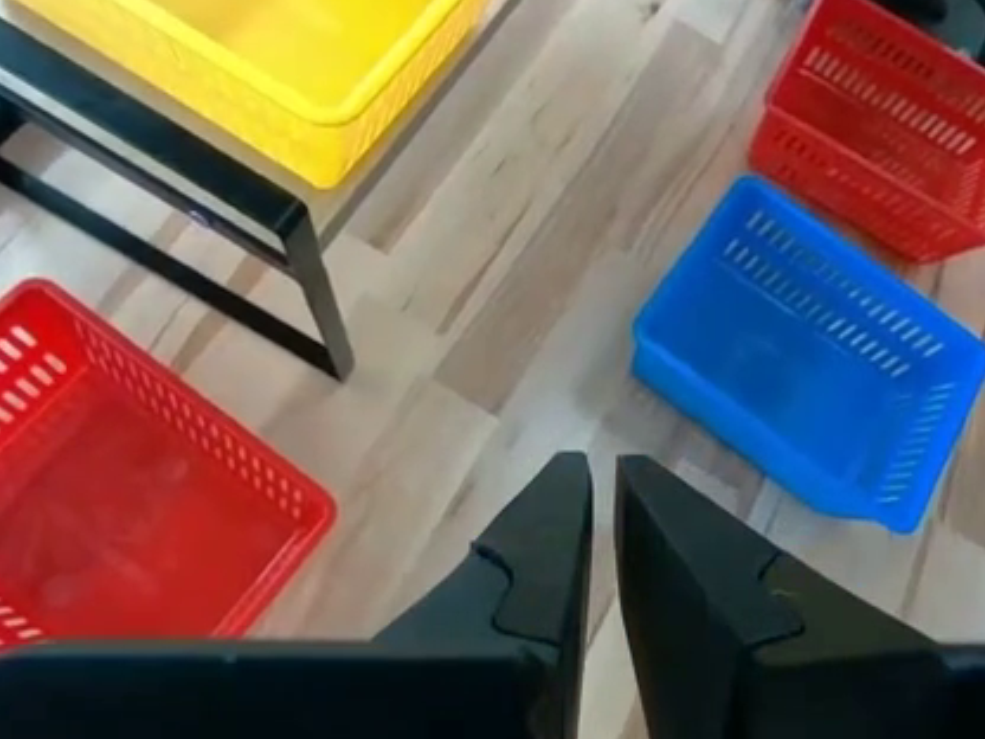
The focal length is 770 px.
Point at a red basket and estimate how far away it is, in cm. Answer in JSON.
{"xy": [48, 503], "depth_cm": 31.9}
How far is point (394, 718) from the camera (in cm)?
3.5
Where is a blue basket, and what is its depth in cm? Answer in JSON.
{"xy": [801, 351], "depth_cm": 42.2}
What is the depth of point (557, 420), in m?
0.381
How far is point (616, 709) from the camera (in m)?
0.340
